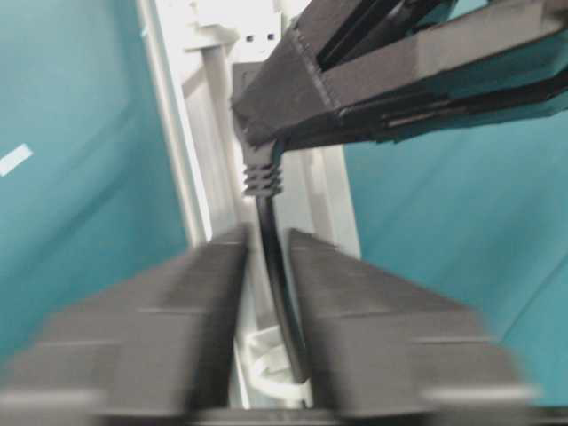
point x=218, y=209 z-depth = 8.4 in
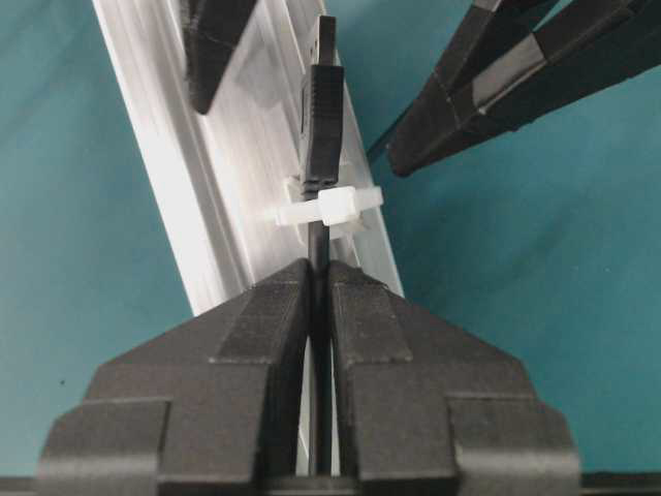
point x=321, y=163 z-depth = 6.1 in
